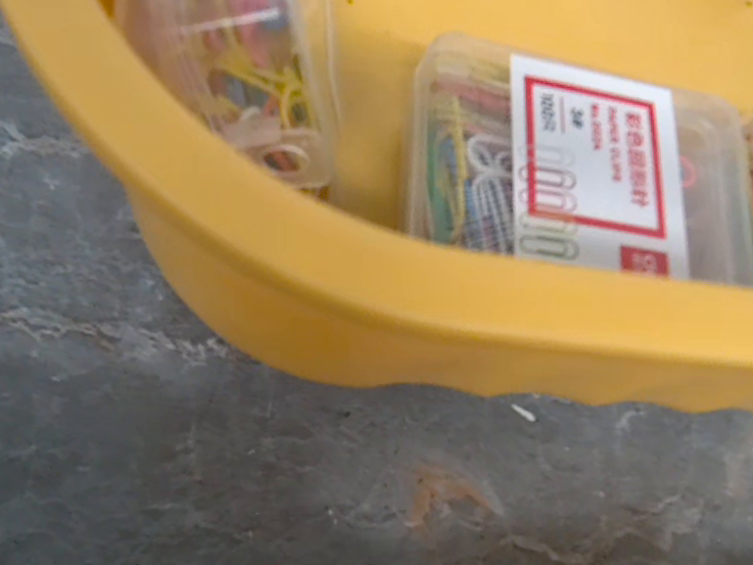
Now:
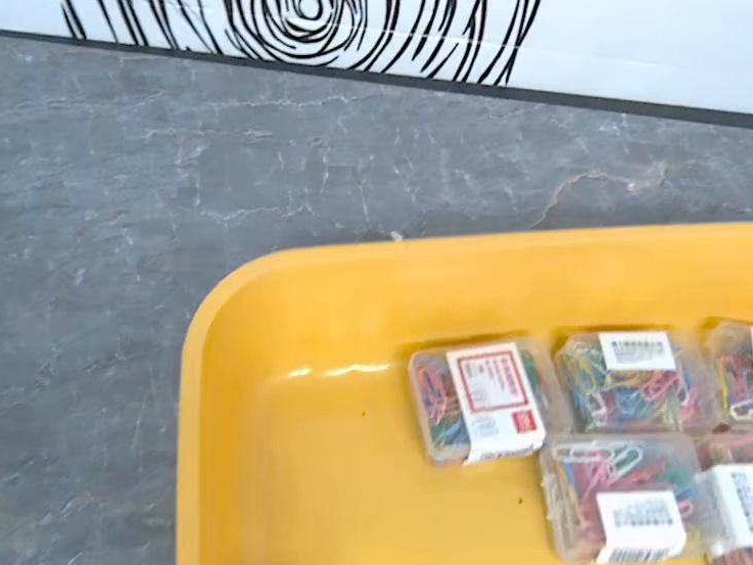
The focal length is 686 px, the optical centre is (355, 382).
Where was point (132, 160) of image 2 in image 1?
out of view
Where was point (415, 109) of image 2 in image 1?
out of view
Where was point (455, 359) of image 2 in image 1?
out of view
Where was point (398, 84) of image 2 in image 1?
out of view
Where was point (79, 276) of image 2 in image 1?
out of view
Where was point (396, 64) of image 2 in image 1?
out of view
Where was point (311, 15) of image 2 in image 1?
out of view
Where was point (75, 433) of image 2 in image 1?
out of view
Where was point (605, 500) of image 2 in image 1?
out of view
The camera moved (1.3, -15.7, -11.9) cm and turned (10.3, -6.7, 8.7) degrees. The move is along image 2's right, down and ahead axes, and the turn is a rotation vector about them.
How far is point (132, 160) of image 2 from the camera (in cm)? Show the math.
In image 1: out of view, so can't triangulate
Estimated depth ≈ 40.5 cm
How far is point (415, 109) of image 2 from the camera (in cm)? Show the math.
In image 1: out of view, so can't triangulate
Estimated depth ≈ 44.1 cm
